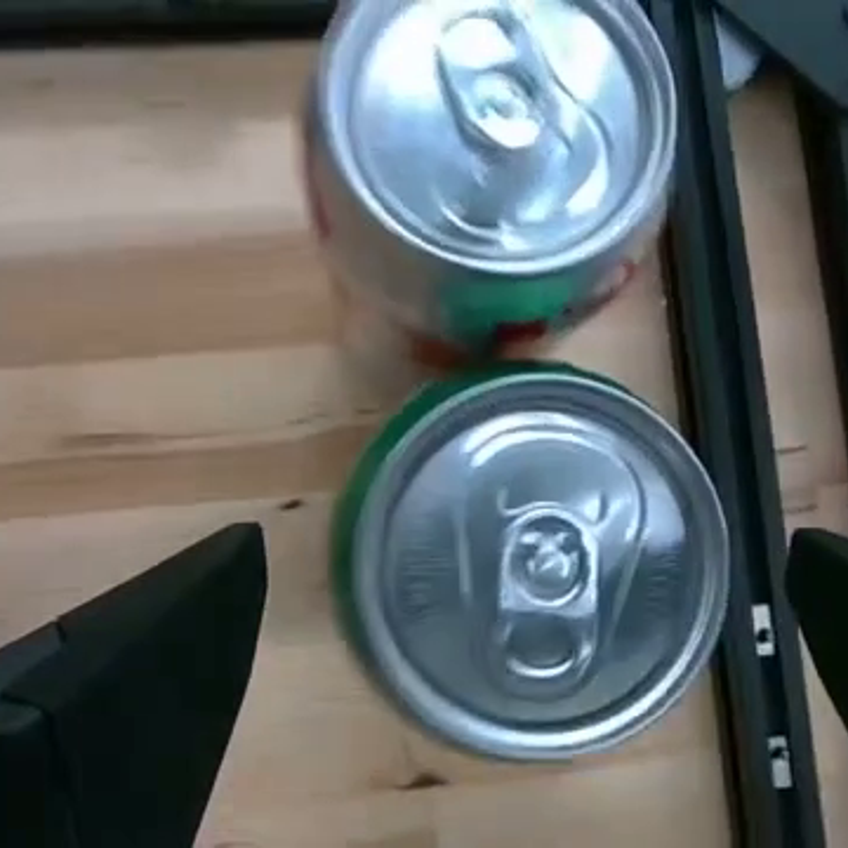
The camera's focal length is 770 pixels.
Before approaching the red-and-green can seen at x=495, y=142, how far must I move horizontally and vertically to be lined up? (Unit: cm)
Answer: left by 0.7, then up by 5.5
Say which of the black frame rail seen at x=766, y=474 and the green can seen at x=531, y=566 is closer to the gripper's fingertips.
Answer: green can
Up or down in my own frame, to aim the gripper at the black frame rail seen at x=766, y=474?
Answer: down
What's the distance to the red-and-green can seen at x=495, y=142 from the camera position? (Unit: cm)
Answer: 11.3
